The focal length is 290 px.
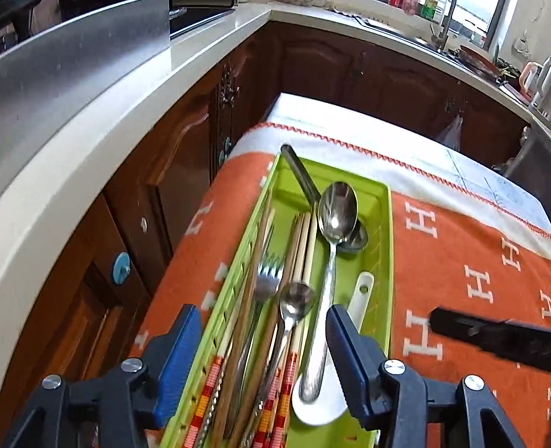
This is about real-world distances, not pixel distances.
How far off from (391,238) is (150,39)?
0.360 meters

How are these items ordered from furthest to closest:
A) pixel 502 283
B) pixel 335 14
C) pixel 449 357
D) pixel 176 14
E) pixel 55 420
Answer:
1. pixel 335 14
2. pixel 176 14
3. pixel 502 283
4. pixel 449 357
5. pixel 55 420

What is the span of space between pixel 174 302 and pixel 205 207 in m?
0.115

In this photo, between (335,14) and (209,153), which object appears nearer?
(209,153)

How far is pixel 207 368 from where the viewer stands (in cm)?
16.7

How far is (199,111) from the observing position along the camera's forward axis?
0.461 metres

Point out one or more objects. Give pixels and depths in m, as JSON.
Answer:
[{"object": "steel fork", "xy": [266, 283], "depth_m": 0.214}, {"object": "steel handle", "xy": [300, 172], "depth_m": 0.277}, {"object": "small steel spoon", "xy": [294, 301], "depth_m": 0.204}, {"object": "large steel spoon", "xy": [335, 223], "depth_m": 0.261}, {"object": "lime-green plastic tray", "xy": [381, 278], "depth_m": 0.215}, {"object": "white ceramic spoon", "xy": [321, 403], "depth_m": 0.166}]

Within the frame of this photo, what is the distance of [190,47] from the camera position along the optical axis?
343 millimetres

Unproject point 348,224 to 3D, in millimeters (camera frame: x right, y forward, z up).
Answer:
(69, 263, 0)

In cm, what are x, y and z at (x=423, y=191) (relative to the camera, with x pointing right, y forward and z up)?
(20.5, 35.5, 4.7)

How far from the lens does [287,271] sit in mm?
229

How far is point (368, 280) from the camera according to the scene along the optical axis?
22.0cm

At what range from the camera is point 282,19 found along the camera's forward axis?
2.420ft

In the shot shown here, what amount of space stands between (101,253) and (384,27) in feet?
4.556

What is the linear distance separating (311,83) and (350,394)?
3.274 feet

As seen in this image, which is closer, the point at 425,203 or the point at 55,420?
the point at 55,420

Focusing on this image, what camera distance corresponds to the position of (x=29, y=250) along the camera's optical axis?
12.2cm

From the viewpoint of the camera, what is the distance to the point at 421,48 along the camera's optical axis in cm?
74.8
